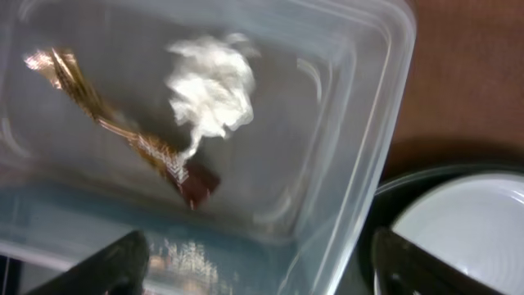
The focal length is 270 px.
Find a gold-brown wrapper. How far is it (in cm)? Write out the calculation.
Position in the image: (53, 62)
Edge pixels: (40, 51), (208, 196)
Size in the image = sqrt((208 - 40)^2 + (196 - 51)^2) = 222 px
Real size ≈ 18.4 cm
Depth = focal length * real size / size in the image = 270 * 18.4 / 222 = 22.4 cm
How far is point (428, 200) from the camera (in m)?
0.229
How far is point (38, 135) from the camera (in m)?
0.251
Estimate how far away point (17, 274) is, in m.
0.270
